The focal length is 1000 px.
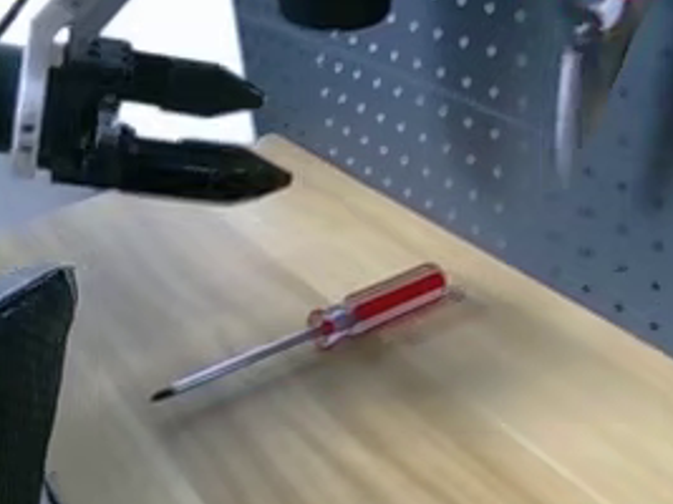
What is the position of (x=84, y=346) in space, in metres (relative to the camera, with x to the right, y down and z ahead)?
(-0.147, 0.055, 0.579)

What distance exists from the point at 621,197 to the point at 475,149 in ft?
0.39

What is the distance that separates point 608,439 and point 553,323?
97mm

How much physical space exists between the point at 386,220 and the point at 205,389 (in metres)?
0.20

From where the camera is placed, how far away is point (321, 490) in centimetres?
45.5

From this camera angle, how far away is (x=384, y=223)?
663mm

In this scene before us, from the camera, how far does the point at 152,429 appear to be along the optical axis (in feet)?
1.66

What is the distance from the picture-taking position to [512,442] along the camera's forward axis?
466mm

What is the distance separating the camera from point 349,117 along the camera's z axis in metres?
0.72

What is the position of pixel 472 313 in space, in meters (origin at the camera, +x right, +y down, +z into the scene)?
(0.077, 0.035, 0.563)

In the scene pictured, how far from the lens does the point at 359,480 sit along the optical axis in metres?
0.46

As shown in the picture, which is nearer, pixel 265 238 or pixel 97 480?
pixel 97 480

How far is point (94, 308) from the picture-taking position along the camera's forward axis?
2.004ft

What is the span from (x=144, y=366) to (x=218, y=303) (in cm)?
6.7

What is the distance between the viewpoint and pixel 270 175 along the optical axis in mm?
469

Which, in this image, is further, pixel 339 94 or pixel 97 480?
pixel 339 94

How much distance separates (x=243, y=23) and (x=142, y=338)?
1.102ft

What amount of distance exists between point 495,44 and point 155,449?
27.8 centimetres

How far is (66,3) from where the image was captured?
1.270 feet

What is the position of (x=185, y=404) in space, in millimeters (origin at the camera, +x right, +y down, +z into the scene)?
(-79, 80, 520)
